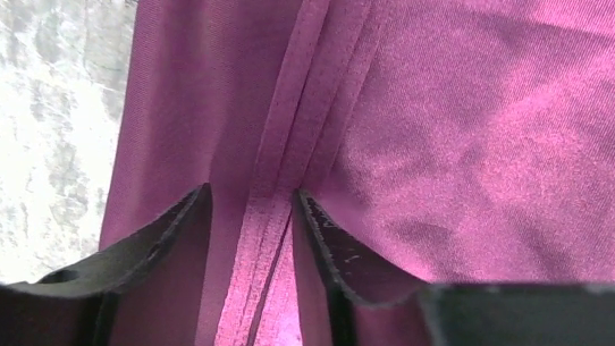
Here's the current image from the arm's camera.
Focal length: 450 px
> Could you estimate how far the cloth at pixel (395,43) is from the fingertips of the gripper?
Measured at the fingertips, my distance to the cloth at pixel (395,43) is 67 mm.
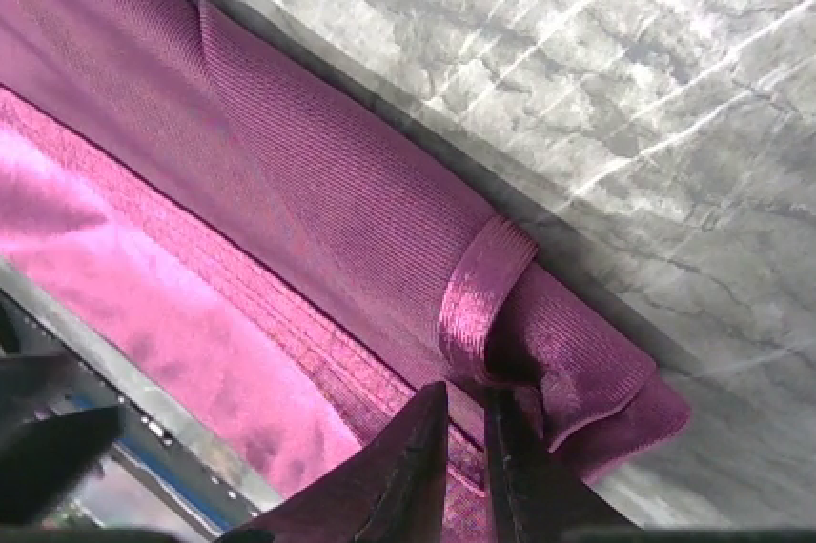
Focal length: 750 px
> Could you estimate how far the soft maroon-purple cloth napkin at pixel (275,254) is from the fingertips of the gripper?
Measured at the fingertips, my distance to the soft maroon-purple cloth napkin at pixel (275,254) is 51 mm.
